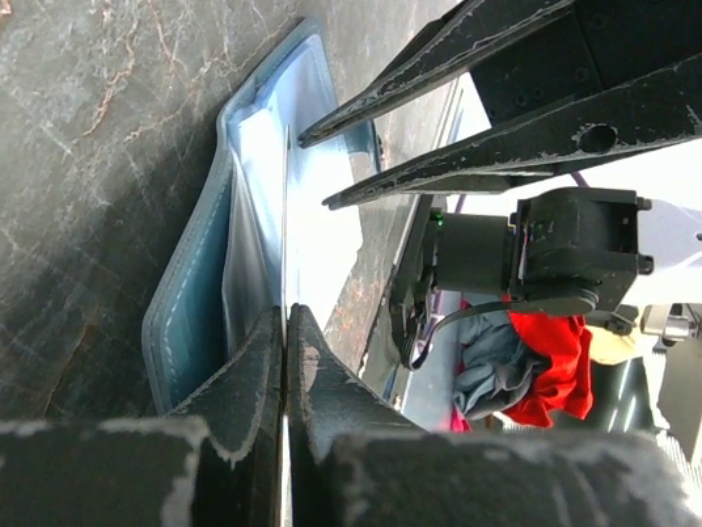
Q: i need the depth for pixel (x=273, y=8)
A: It's roughly 17.4 cm from the lens.
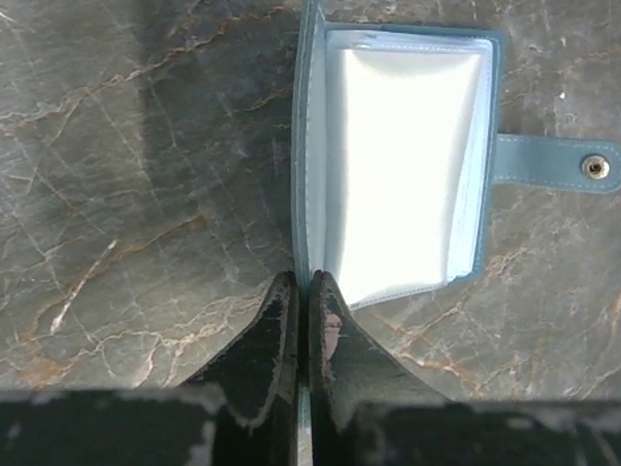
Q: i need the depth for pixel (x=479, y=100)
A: It's roughly 21.6 cm from the lens.
